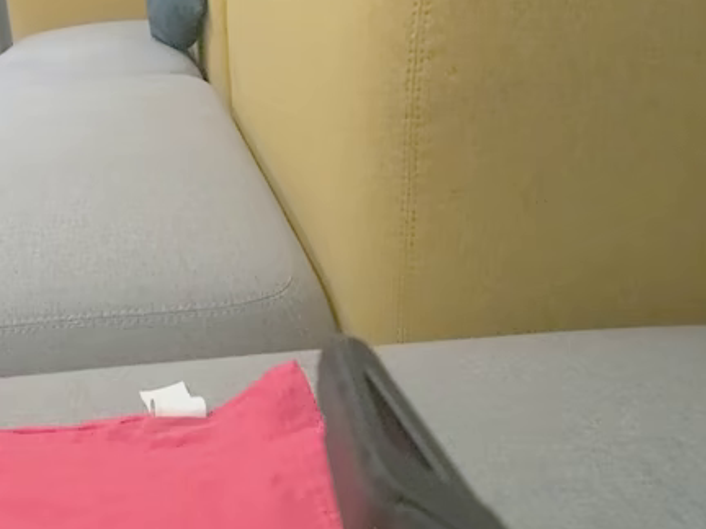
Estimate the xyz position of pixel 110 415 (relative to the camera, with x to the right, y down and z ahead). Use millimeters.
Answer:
(-122, 78, 395)

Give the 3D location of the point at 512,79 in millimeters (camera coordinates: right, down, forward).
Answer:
(96, -117, 555)

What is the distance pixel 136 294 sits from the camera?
2.058ft

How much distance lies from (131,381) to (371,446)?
0.379 metres

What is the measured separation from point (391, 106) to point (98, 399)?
287 mm

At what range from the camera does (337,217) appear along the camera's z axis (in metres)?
0.683

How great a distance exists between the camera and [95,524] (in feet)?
0.992

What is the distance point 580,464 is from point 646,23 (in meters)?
0.309

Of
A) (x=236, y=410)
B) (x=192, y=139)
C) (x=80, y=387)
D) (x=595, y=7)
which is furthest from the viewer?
(x=192, y=139)

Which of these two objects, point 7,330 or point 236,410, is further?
point 7,330

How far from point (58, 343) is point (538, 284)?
35.4 centimetres

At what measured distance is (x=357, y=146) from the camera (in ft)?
2.031

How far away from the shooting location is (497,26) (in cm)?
54.3

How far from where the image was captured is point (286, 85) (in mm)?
895

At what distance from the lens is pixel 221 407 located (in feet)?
1.274

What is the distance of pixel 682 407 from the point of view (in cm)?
42.9

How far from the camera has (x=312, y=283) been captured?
2.344 ft

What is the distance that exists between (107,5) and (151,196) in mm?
2084

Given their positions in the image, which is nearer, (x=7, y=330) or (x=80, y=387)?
(x=80, y=387)

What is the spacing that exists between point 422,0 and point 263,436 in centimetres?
31.7

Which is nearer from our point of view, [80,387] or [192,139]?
[80,387]

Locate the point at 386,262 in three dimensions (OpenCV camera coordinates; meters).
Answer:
(0.022, -0.001, 0.621)

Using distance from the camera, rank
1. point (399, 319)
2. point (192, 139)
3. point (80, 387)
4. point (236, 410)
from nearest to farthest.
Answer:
point (236, 410), point (80, 387), point (399, 319), point (192, 139)
